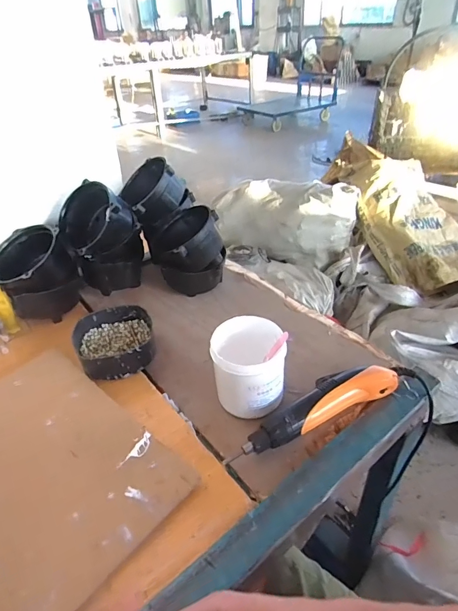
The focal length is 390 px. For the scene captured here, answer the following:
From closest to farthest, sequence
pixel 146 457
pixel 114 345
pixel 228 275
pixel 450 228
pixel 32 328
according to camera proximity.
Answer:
pixel 146 457
pixel 114 345
pixel 32 328
pixel 228 275
pixel 450 228

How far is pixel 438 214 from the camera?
5.850 feet

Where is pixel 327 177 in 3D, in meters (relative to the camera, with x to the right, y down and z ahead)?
(0.550, -0.714, 2.175)

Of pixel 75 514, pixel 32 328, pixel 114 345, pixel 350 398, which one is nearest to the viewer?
pixel 75 514

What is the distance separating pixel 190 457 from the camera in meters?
0.478

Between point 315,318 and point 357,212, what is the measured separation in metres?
1.252

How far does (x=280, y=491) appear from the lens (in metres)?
0.439

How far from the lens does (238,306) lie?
0.712 metres

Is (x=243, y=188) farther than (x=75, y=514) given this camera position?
Yes

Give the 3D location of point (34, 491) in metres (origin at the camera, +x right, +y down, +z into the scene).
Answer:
(-0.220, 0.210, 0.440)

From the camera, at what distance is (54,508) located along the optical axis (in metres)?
0.424

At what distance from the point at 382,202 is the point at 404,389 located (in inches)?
54.87

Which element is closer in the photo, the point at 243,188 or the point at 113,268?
the point at 113,268

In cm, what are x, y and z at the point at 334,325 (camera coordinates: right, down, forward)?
(18.2, 3.4, 66.9)

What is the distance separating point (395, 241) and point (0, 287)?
4.804ft

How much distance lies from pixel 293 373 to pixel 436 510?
98.6cm

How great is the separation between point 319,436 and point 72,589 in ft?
1.028

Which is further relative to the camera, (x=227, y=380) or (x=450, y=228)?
(x=450, y=228)

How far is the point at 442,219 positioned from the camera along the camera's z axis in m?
1.772

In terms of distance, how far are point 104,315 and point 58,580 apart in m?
0.374

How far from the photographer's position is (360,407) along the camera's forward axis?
1.737 feet

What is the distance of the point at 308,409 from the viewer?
0.489m

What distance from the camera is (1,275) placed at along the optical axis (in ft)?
2.248
